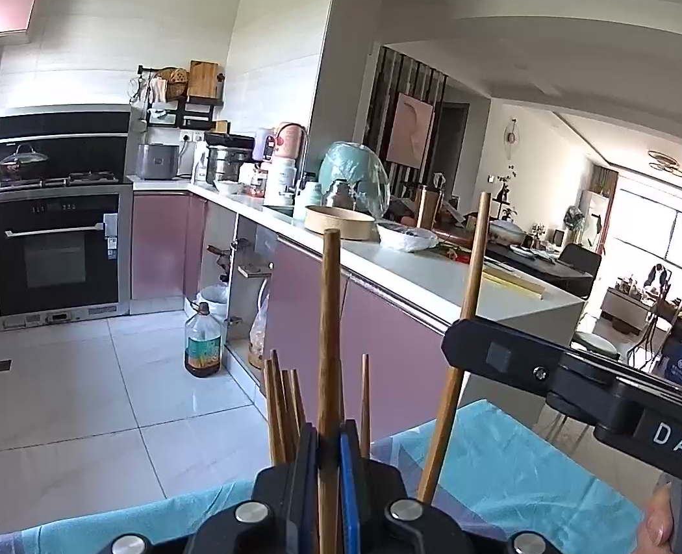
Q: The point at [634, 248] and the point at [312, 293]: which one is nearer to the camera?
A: the point at [312, 293]
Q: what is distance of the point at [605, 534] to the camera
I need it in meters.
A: 0.30 m
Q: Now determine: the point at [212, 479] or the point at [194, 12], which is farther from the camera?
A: the point at [194, 12]
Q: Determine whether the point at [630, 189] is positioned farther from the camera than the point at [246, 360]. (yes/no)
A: yes
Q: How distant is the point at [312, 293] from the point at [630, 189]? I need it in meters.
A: 6.05 m
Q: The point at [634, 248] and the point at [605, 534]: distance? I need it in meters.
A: 6.08 m
